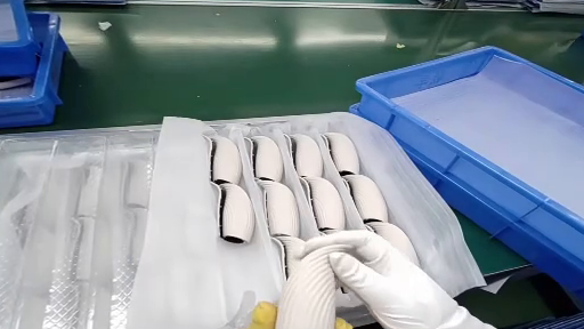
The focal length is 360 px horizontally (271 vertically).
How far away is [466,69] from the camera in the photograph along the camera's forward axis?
679mm

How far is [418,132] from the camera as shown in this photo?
0.48 meters

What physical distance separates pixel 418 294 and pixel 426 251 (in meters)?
0.16

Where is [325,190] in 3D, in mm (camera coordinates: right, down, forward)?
(46, 45, 453)

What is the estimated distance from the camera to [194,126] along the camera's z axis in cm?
50.7

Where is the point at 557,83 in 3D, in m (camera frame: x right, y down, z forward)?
(0.486, -0.194, 0.613)

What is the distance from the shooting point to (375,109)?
53.8 centimetres

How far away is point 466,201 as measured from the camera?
0.47m

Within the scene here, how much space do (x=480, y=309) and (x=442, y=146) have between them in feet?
3.57

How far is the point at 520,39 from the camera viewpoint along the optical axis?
1.32 metres

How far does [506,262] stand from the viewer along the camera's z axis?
0.46m

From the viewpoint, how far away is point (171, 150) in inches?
18.07

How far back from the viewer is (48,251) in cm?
40.9

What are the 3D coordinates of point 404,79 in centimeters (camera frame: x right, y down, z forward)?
(19.3, -18.7, 60.0)
